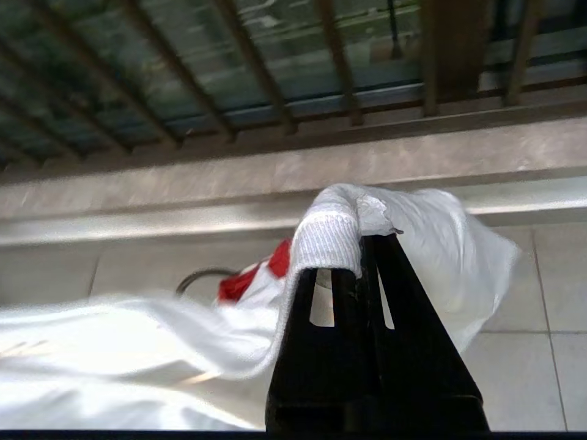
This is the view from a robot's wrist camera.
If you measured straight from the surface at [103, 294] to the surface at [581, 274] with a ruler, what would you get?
Estimated: 122.6 centimeters.
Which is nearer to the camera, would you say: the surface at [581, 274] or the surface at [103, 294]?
Pretty sure it's the surface at [581, 274].
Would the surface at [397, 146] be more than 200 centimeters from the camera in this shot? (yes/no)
No
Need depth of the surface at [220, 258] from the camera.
Maybe 109.5 centimeters.
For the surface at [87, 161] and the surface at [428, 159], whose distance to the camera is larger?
Probably the surface at [87, 161].
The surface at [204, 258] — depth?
It's about 111.5 centimeters away.
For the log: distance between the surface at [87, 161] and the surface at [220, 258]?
Around 39.7 centimeters, point to point.
